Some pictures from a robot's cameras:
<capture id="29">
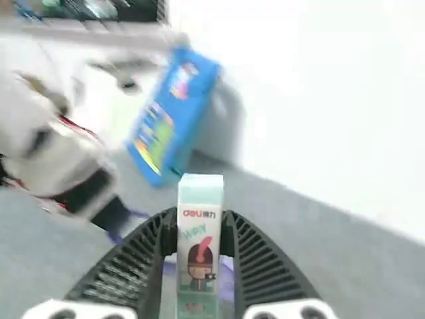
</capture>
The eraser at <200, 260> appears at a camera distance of 5 inches.
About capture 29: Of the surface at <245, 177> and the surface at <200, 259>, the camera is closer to the surface at <200, 259>.
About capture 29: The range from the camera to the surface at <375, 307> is 14 inches.
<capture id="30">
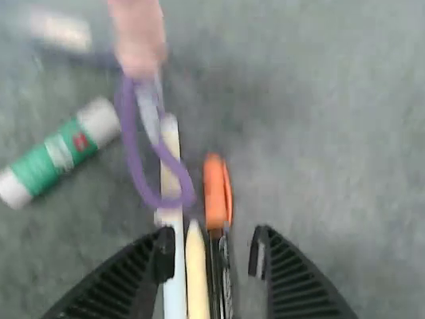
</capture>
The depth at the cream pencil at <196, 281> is 8 inches.
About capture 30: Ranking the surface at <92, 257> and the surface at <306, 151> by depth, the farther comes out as the surface at <306, 151>.
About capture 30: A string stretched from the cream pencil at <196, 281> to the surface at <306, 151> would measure 4 inches.
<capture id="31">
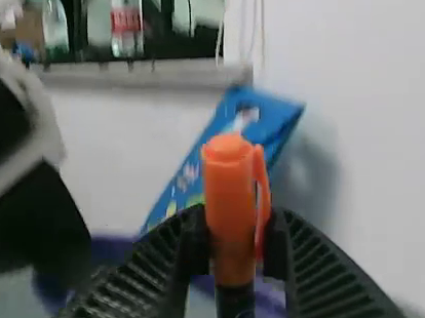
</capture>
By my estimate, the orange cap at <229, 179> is 4 inches from the camera.
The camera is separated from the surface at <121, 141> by 39 inches.
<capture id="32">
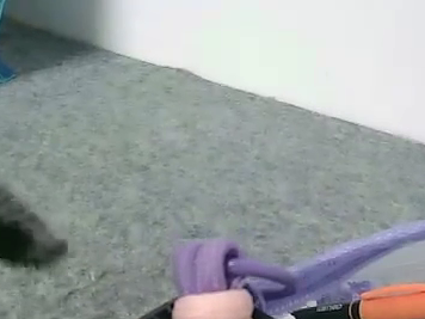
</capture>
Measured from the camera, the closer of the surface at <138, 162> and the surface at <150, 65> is the surface at <138, 162>.
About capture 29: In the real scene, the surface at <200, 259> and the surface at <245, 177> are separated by 20 inches, point to point.
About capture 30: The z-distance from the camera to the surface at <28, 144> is 9 inches.
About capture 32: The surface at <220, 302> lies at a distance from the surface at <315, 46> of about 18 inches.
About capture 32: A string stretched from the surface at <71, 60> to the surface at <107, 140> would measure 7 inches.
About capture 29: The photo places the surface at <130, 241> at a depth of 4 inches.
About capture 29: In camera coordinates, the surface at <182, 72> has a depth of 26 inches.
